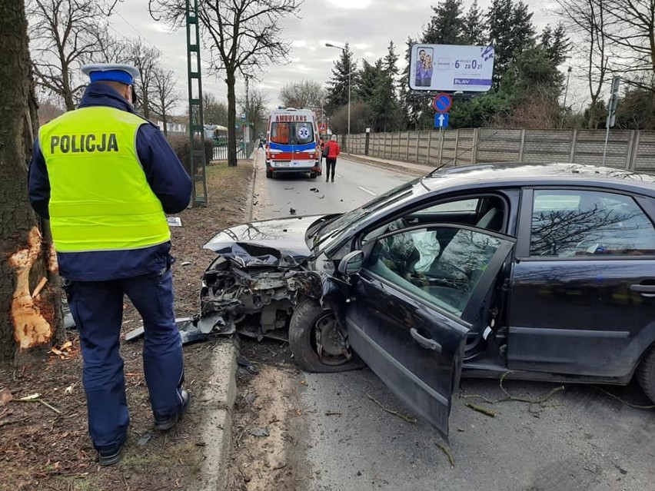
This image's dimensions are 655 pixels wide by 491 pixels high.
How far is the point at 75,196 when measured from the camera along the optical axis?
201 centimetres

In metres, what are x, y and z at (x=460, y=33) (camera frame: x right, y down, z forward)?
(13.39, -21.42, 43.59)

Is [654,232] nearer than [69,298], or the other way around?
[69,298]

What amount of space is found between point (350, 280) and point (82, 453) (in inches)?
70.5

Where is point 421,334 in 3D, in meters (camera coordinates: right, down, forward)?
(0.50, 0.47, 2.30)

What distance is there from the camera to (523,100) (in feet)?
98.5

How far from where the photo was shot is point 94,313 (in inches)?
83.9

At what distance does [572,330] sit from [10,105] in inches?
146

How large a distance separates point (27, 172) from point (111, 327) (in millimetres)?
1313

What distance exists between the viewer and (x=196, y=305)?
169 inches

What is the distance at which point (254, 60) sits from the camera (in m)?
20.3

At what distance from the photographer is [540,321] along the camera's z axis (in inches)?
105

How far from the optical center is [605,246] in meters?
2.71

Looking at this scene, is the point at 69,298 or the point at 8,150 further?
the point at 8,150

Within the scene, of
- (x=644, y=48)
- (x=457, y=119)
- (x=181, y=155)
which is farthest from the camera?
(x=457, y=119)

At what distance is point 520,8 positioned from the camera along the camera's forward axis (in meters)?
41.9

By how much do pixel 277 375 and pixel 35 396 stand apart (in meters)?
1.57

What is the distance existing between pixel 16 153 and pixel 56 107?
75.9 feet

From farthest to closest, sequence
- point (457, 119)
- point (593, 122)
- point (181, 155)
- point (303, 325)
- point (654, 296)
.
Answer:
point (457, 119), point (593, 122), point (181, 155), point (303, 325), point (654, 296)

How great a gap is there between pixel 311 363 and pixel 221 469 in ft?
3.92

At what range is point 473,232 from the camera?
2.54 meters

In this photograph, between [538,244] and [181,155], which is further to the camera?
[181,155]

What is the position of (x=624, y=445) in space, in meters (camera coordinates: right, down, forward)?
(1.78, 1.19, 2.58)
